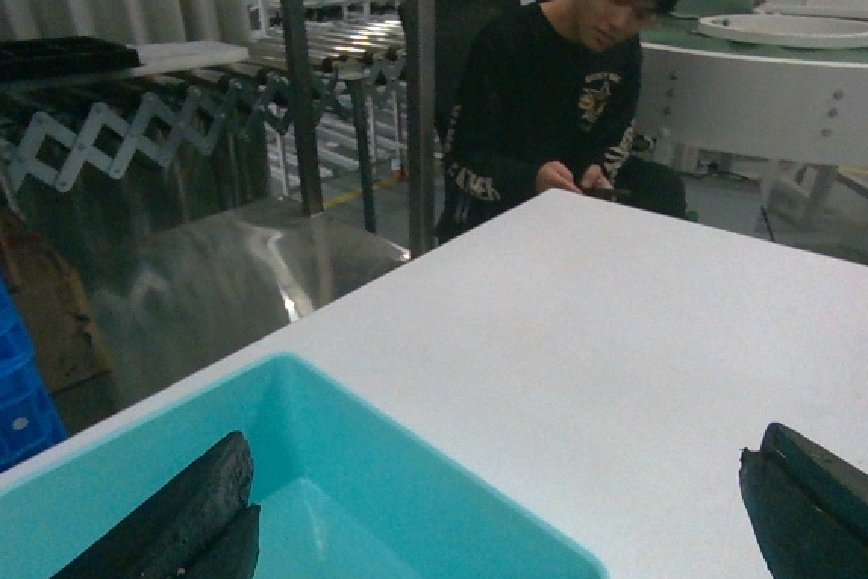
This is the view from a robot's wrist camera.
Find how much the large light turquoise plastic tub is above or below the end effector axis, per the wrist camera. Round it. Answer: Down: 0.24 meters.
Would the hand remain short of the large light turquoise plastic tub following a 0.4 meters forward move along its axis? (Y/N) Answer: N.
To grab the large light turquoise plastic tub, do I steer left or right? Answer: Left.
